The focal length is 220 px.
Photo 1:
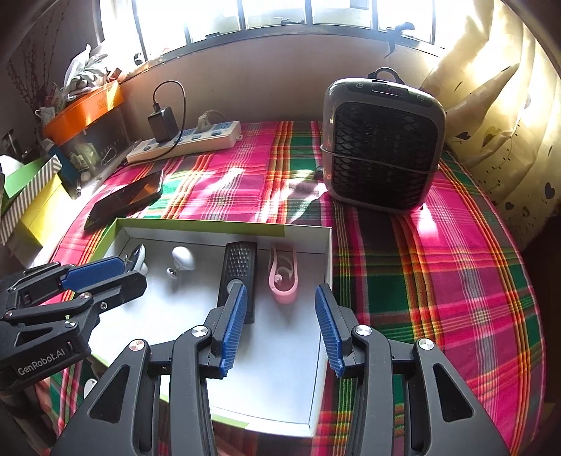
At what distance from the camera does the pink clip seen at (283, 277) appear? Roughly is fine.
About 16 cm
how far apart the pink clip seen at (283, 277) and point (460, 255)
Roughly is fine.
About 19 cm
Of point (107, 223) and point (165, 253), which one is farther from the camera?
Point (107, 223)
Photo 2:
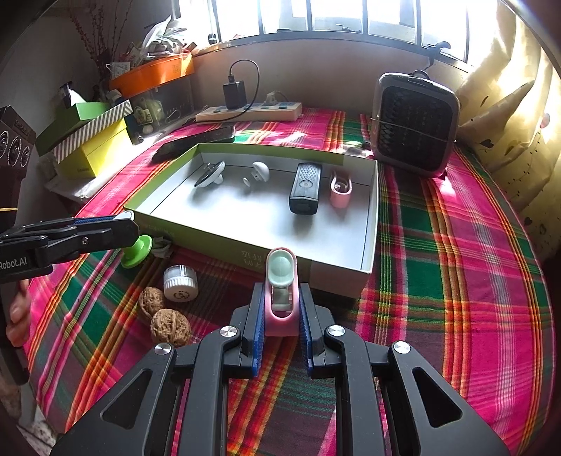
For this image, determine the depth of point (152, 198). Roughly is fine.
About 23 cm
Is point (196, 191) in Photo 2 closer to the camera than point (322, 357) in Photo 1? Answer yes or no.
No
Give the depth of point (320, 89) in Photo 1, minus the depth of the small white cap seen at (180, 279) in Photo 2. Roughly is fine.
23 cm
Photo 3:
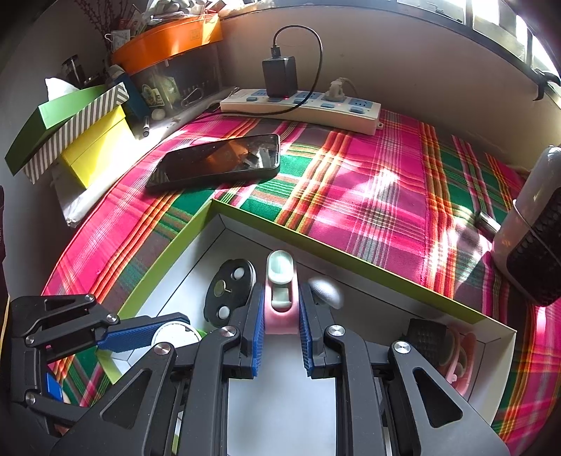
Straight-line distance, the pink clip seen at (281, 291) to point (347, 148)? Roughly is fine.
About 20 cm
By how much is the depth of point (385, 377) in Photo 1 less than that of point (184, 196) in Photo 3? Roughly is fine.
16 cm
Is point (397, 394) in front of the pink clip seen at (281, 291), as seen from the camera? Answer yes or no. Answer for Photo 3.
Yes
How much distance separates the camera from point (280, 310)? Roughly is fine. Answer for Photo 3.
About 10 cm
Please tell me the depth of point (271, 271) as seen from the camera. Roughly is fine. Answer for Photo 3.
About 11 cm
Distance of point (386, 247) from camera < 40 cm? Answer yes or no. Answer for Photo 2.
Yes
